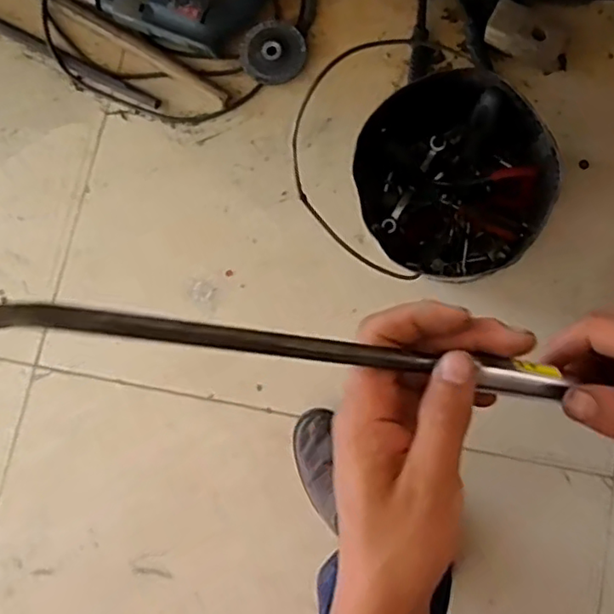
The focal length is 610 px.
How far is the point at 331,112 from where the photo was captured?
88.6 cm

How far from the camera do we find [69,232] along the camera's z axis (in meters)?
0.97

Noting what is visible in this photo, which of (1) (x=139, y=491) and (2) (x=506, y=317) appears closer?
(2) (x=506, y=317)

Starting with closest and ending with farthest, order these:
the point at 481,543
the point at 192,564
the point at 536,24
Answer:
the point at 536,24 → the point at 481,543 → the point at 192,564

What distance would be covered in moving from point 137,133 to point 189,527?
562 millimetres

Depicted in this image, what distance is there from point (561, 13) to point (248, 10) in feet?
1.52

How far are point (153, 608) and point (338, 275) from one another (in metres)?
0.50

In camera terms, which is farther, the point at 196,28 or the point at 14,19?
the point at 14,19

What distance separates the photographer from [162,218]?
0.94 metres

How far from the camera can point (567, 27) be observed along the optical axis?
2.538ft

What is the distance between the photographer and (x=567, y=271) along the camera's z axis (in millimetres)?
803

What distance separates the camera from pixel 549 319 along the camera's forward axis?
81.5 centimetres

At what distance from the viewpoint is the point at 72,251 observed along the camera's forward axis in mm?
969

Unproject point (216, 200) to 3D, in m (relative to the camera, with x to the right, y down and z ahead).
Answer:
(-0.128, -0.163, 0.930)

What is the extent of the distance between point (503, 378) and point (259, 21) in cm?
77.2

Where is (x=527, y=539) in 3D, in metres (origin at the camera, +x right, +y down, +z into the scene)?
(0.296, 0.302, 0.833)

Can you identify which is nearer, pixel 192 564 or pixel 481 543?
pixel 481 543

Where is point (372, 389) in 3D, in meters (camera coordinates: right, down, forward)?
(0.031, 0.035, 0.289)

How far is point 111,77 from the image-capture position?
962 millimetres

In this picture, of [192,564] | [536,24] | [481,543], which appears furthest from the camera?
[192,564]

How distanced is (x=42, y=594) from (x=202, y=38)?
78.7cm

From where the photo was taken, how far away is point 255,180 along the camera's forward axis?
3.016 ft

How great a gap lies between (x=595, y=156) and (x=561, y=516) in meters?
0.49
